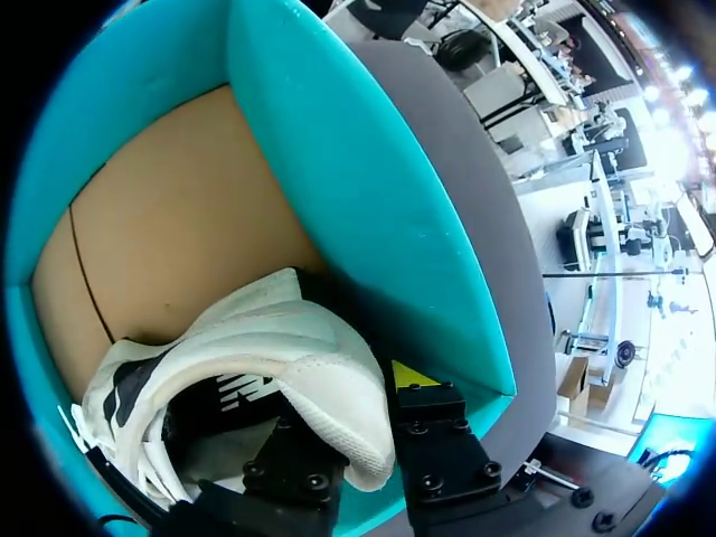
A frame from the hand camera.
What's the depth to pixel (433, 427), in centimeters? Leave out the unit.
6.6
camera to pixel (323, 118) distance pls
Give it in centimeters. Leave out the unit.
7.7
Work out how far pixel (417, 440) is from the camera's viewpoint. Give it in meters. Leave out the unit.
0.060
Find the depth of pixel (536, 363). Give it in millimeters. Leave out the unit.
352
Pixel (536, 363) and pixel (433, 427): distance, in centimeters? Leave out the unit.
42.6
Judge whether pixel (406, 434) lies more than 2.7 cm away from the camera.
yep
